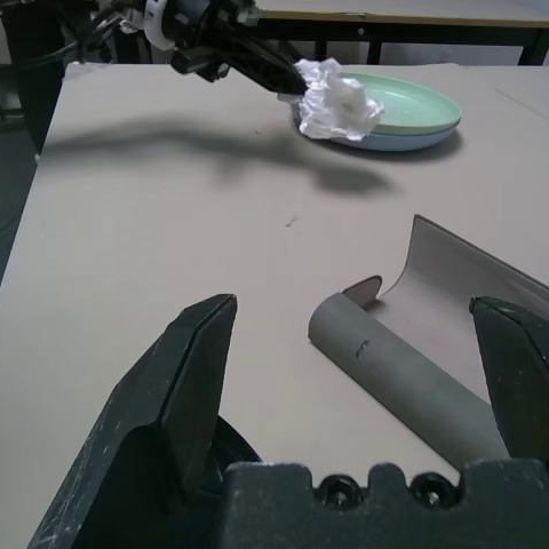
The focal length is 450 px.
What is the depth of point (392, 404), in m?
0.213
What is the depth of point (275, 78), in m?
0.349
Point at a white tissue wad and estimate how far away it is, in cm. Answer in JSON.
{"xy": [336, 108], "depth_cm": 34.1}
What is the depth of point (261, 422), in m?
0.205
